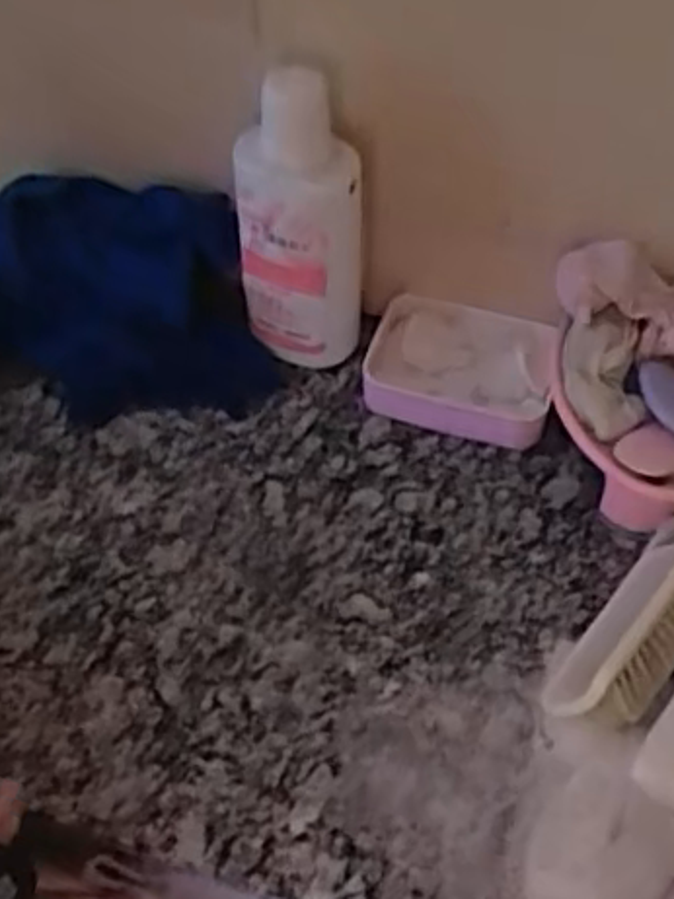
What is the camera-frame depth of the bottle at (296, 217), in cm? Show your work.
Edge pixels: (296, 65), (296, 365)
Actual size parallel to the image plane ~ 19.3 cm
Apparent size = 365 - 65 = 300 px
Focal length ~ 1110 px
Depth = focal length * actual size / apparent size = 1110 * 19.3 / 300 = 71.4 cm
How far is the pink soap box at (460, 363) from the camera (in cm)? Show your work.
Edge pixels: (367, 347), (549, 391)
Actual size parallel to the image plane ~ 12.8 cm
Apparent size = sqrt((549 - 367)**2 + (391 - 347)**2) = 187 px
Depth = focal length * actual size / apparent size = 1110 * 12.8 / 187 = 76.0 cm
